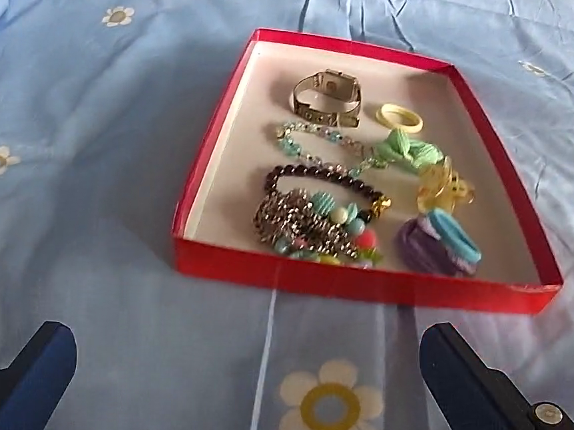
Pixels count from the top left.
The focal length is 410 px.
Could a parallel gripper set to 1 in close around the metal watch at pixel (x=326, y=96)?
No

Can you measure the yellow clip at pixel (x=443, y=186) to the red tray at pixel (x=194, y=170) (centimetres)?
14.9 cm

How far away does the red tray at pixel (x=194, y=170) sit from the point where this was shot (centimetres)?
22.1 cm

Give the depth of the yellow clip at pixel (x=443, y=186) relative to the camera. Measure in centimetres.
23.0 cm

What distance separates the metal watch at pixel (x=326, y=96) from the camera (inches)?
13.6 in

